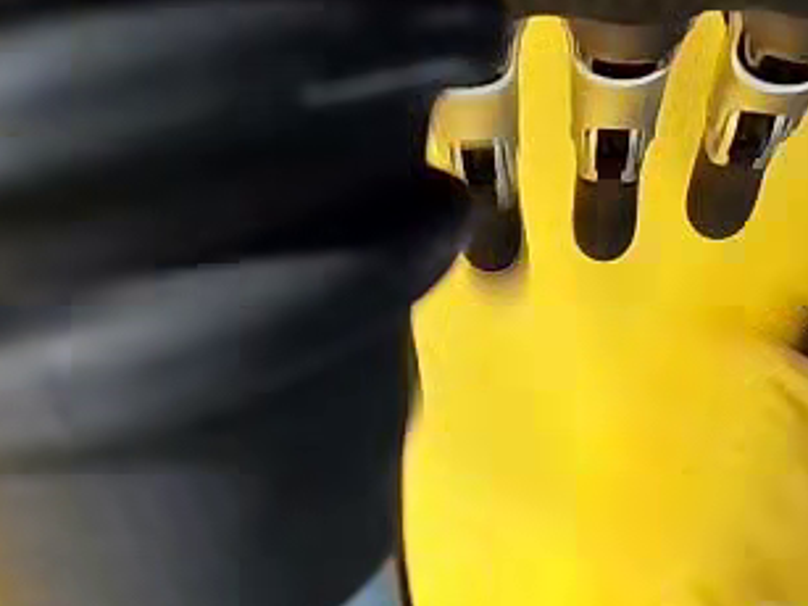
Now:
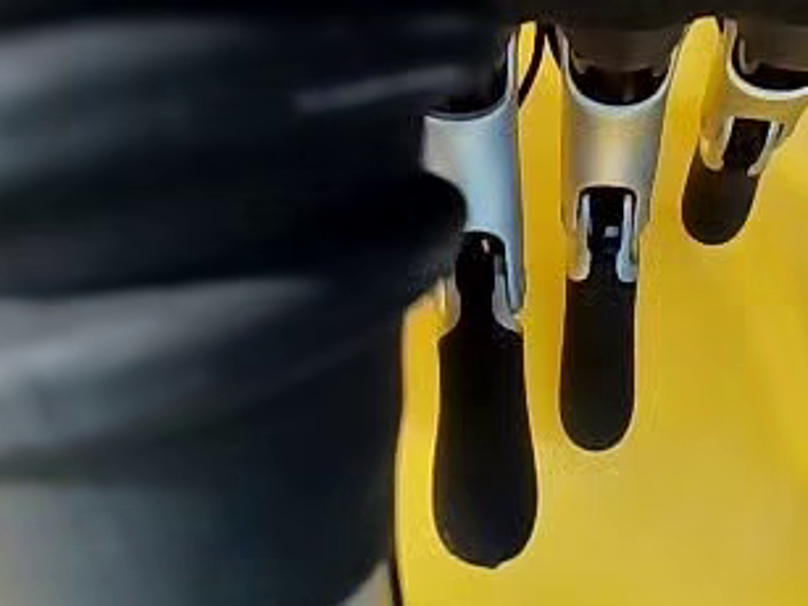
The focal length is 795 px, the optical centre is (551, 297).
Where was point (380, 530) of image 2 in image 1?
on the gripper
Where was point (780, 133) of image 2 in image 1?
on the gripper
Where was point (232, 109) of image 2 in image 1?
on the gripper
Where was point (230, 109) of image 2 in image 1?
on the gripper
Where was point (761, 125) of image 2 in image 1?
on the gripper
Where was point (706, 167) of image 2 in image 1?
on the gripper
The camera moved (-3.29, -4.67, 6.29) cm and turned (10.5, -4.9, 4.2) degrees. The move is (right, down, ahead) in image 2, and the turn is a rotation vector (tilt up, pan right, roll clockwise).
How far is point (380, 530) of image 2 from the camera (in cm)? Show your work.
Same point in image 1: it moves with the camera, so can't triangulate
Depth ≈ 6.1 cm
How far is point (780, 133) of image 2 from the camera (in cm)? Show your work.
Same point in image 1: it moves with the camera, so can't triangulate
Depth ≈ 13.1 cm
